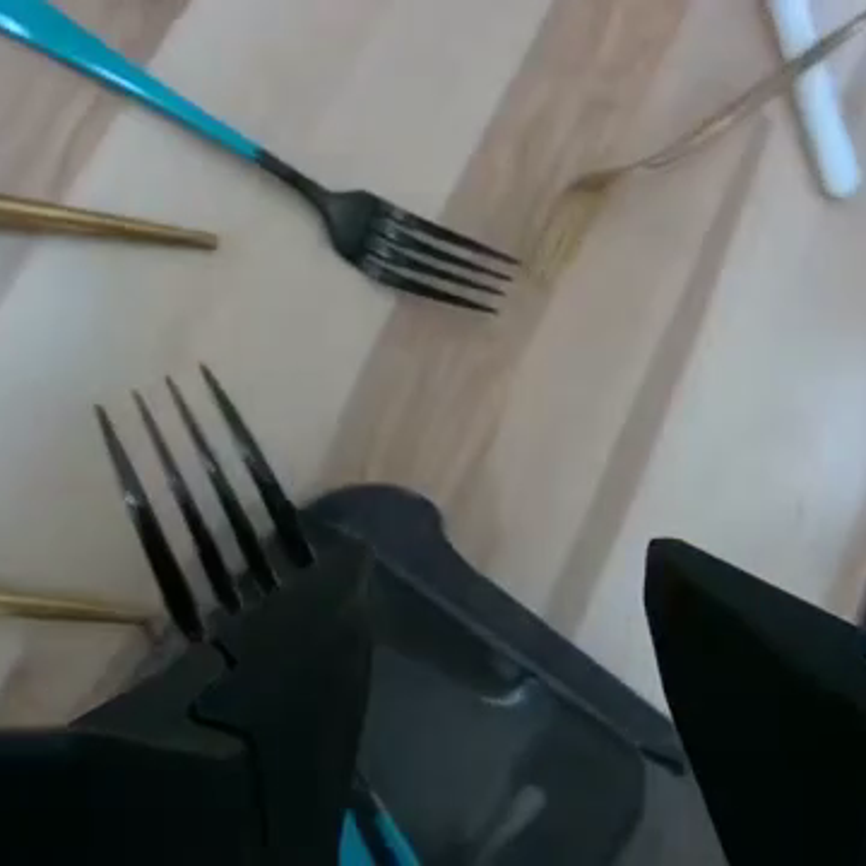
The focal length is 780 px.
The lateral correction needed for the blue-handled fork @ (234, 511) is to the left.
Along the tool axis, the blue-handled fork @ (234, 511) sits beyond the tool tip by 9.5 cm.
